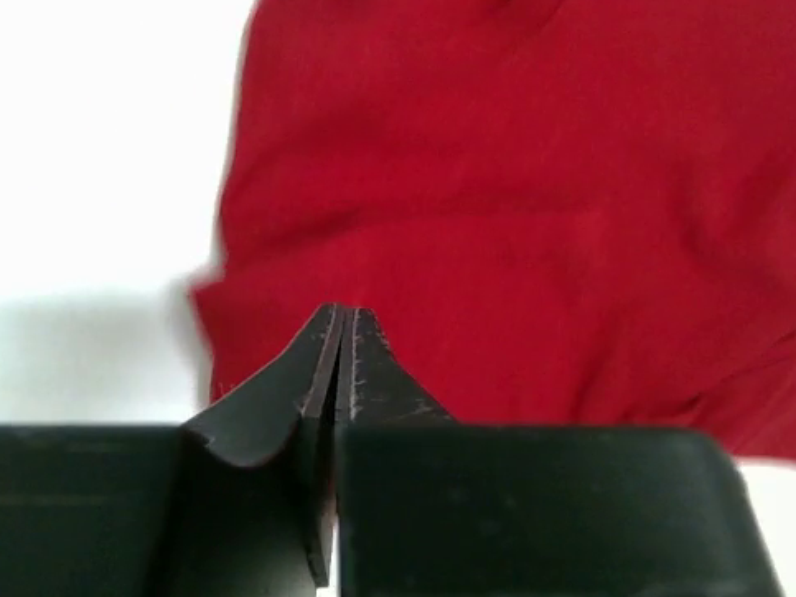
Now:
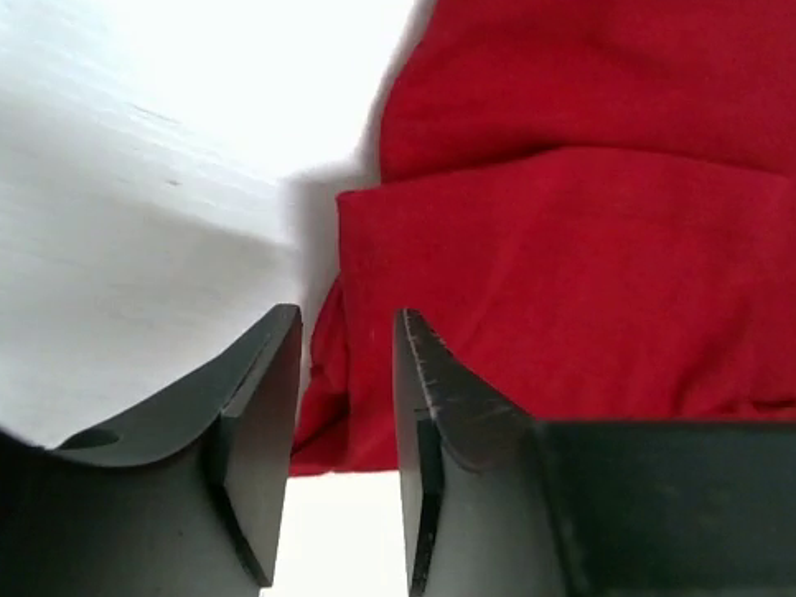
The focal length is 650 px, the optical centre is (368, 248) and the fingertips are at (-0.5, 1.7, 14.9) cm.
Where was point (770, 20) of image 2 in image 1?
[529, 88]
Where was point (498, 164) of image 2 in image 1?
[323, 244]
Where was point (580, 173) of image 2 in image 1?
[401, 240]
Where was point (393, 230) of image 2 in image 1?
[244, 312]
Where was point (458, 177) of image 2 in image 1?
[288, 260]
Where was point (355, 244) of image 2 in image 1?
[212, 329]
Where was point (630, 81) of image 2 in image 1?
[420, 159]
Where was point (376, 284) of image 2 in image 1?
[240, 358]
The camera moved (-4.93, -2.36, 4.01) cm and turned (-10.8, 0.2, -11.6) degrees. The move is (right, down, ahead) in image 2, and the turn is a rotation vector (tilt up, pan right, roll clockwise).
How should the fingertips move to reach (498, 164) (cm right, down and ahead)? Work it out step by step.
Match in image 1: (323, 244)
Lens distortion: small
Corrected for the turn = (323, 244) rotated by (10.8, -0.2, 11.6) degrees = (334, 111)
Parallax in x = 334 − 498 = -164 px
Pixels from centre = 334 − 368 = -34 px
Depth = (focal length × move right − pixels from centre × move ahead) / parallax = (650 × (-4.93) − (-34) × 4.01) / (-164) = (-3204.5 − (-136.34)) / (-164) = -3068.16 / (-164) = 18.7 cm
Right of the camera = (x − centre x) × depth / focal length = (498 − 368) × 18.7 / 650 = 3.7 cm
Down from the camera = (y − centre y) × depth / focal length = (164 − 248) × 18.7 / 650 = -2.4 cm
From the fingertips = (right, down, depth) − fingertips = (3.7, -2.4, 18.7) − (-0.5, 1.7, 14.9) = (4.2, -4.1, 3.8) cm
Is that point where the fingertips would close? no
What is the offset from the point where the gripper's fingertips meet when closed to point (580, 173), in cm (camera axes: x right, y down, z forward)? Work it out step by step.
Match in image 1: (401, 240)
Lens distortion: small
Corrected for the turn = (401, 240) rotated by (10.8, -0.2, 11.6) degrees = (413, 123)
Parallax in x = 413 − 580 = -167 px
Pixels from centre = 413 − 368 = 45 px
Depth = (focal length × move right − pixels from centre × move ahead) / parallax = (650 × (-4.93) − 45 × 4.01) / (-167) = (-3204.5 − 180.45) / (-167) = -3384.95 / (-167) = 20.3 cm
Right of the camera = (x − centre x) × depth / focal length = (580 − 368) × 20.3 / 650 = 6.6 cm
Down from the camera = (y − centre y) × depth / focal length = (173 − 248) × 20.3 / 650 = -2.3 cm
From the fingertips = (right, down, depth) − fingertips = (6.6, -2.3, 20.3) − (-0.5, 1.7, 14.9) = (7.1, -4.0, 5.4) cm
Is that point where the fingertips would close? no
